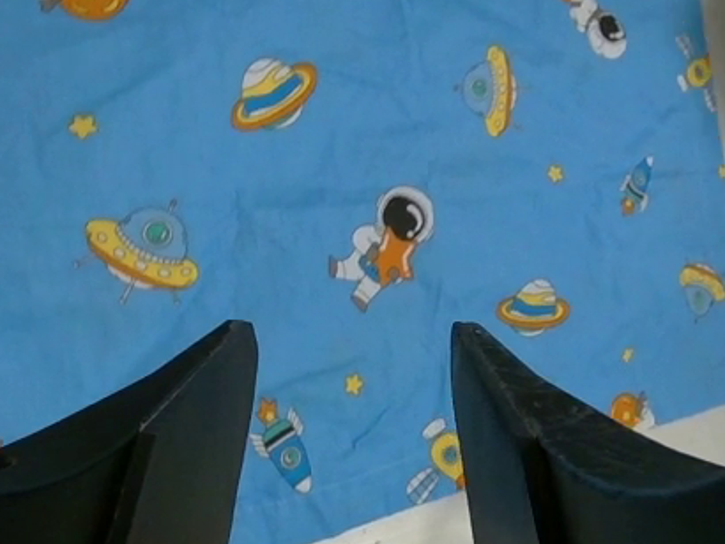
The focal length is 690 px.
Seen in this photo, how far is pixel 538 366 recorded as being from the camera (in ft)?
1.457

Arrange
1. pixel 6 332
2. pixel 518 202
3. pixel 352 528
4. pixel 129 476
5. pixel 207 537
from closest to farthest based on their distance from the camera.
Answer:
pixel 129 476
pixel 207 537
pixel 6 332
pixel 352 528
pixel 518 202

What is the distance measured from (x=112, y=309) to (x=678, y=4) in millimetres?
472

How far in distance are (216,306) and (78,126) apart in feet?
0.357

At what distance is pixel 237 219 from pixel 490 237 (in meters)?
0.161

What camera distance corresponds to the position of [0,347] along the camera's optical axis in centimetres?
31.1

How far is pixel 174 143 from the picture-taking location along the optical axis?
1.141ft

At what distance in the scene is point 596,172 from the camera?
0.475 m

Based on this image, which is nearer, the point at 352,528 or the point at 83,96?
the point at 83,96

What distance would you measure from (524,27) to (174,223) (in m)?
0.268

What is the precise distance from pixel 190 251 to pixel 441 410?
173 mm

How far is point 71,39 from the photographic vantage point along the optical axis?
12.99 inches

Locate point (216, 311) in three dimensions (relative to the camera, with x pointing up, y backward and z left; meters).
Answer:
(-0.020, -0.354, 0.074)

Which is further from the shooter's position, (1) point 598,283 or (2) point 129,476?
(1) point 598,283

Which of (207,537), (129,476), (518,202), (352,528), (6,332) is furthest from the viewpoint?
(518,202)

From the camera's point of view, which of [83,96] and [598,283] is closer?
[83,96]

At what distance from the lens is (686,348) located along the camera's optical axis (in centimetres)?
50.8

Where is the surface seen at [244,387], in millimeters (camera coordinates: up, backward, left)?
(-24, -143, 24)

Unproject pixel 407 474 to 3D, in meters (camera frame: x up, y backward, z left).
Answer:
(-0.116, -0.399, -0.026)

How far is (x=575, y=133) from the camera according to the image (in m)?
0.468

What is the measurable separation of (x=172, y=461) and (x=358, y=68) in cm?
33.7

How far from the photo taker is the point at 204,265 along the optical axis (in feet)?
1.154

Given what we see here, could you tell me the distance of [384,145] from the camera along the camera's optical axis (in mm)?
401
